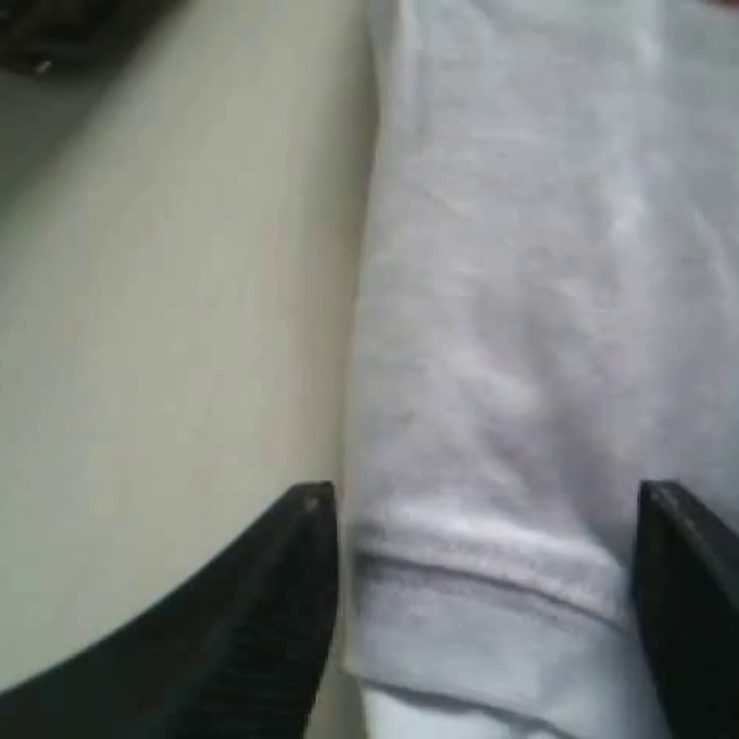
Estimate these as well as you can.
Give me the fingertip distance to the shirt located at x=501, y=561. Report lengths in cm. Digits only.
0.5

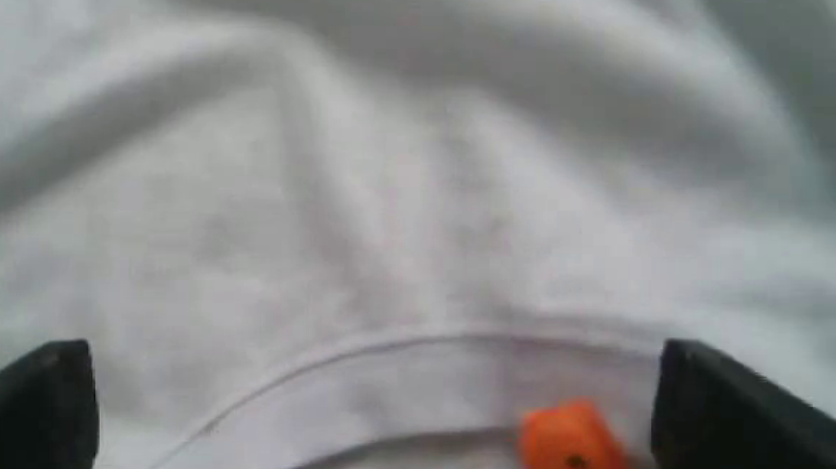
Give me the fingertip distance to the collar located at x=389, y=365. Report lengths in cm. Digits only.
3.9

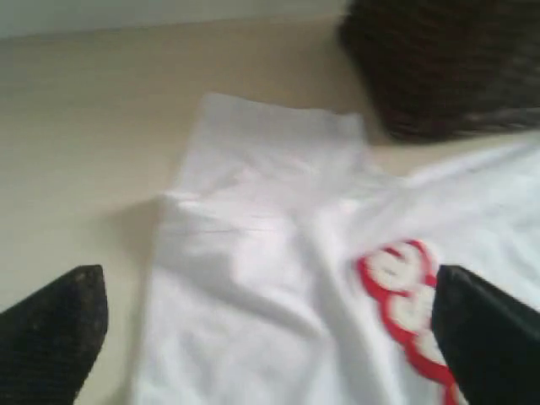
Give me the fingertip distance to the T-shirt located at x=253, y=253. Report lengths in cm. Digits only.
21.8

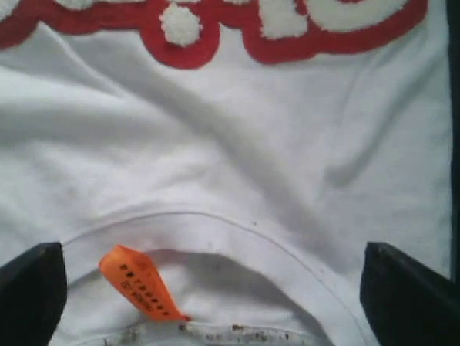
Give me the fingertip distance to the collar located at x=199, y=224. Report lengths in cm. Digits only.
6.4

